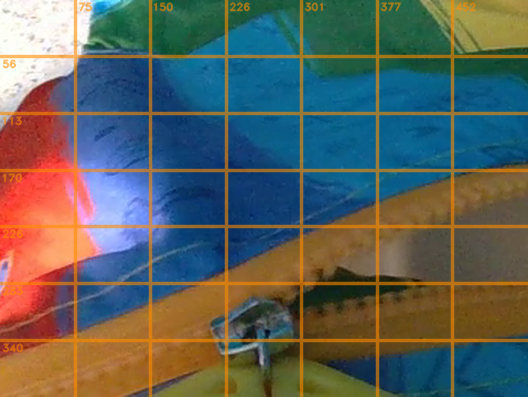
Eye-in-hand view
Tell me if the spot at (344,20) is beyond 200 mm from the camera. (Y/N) Y
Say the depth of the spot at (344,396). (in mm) 77 mm
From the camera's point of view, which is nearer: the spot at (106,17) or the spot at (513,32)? the spot at (513,32)
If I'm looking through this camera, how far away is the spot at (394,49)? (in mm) 242 mm
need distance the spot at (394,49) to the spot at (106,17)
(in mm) 154 mm
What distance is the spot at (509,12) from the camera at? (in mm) 240 mm
